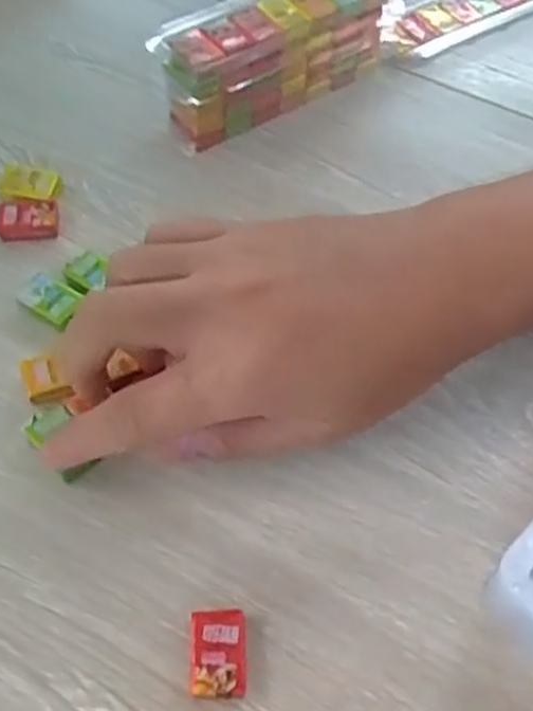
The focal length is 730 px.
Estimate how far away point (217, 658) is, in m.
0.227
